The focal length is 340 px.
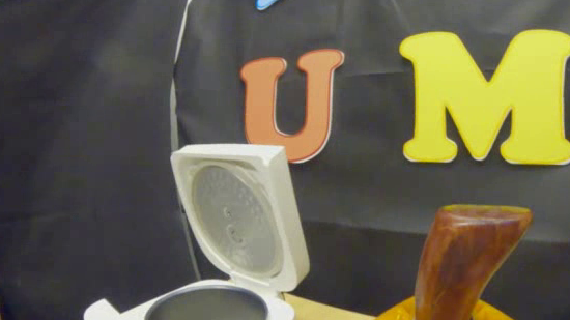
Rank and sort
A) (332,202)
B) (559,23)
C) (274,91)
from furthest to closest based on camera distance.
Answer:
(274,91) → (332,202) → (559,23)

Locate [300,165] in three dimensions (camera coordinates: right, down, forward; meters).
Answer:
(0.036, 0.014, 0.803)

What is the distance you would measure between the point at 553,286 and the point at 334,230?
0.51 meters

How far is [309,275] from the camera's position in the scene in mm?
814

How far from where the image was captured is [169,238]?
1.02 m

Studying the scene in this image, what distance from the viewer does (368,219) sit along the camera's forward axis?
2.312 feet

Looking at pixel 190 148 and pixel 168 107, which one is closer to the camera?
pixel 190 148

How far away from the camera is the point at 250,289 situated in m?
0.49

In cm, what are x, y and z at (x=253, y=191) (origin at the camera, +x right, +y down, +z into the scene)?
(-4.0, 4.1, 40.8)

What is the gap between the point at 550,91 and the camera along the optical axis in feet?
1.49

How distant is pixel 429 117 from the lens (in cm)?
60.8

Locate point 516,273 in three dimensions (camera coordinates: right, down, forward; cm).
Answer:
(43.2, 26.4, 50.6)

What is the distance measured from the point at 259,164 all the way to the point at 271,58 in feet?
1.80

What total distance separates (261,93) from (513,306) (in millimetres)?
821

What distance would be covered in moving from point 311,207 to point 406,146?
28.4cm

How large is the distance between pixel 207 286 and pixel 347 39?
623 millimetres

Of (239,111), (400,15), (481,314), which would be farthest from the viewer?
(239,111)

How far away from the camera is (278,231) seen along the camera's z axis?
1.324 ft

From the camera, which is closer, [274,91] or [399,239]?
[399,239]

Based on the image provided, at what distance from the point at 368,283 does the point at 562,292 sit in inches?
17.15

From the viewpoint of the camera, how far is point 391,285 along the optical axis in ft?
2.24

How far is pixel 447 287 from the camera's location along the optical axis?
3.30 inches

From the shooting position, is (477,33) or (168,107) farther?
(168,107)
